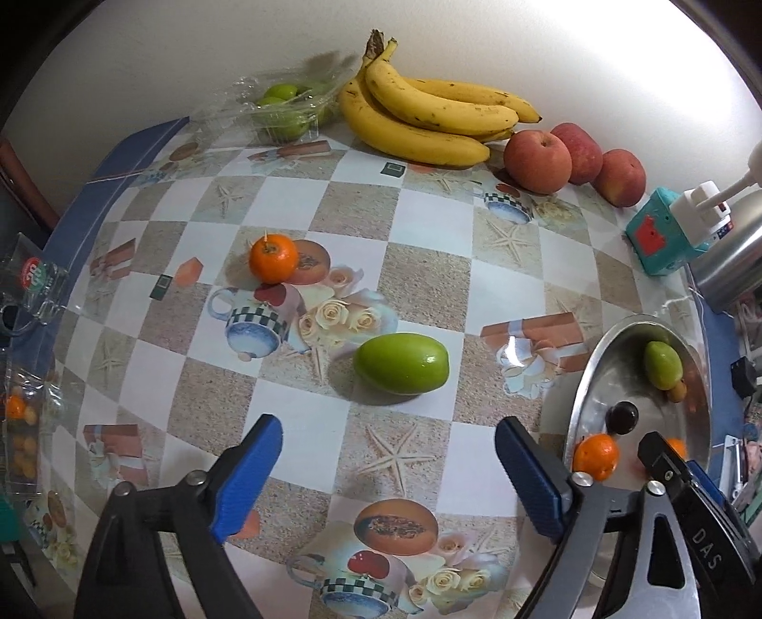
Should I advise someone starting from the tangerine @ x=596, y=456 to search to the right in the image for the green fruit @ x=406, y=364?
no
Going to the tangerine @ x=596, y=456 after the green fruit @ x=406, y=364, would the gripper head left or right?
right
